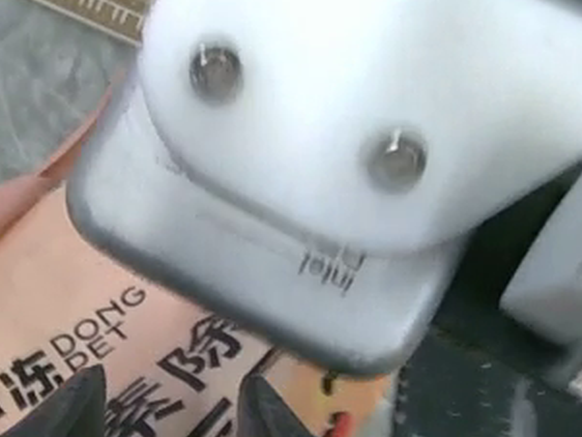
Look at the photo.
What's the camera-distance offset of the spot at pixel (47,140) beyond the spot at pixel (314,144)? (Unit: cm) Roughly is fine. 31 centimetres
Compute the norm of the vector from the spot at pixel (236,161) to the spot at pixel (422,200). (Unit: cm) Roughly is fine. 2 centimetres
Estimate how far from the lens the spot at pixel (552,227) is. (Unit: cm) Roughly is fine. 7 centimetres
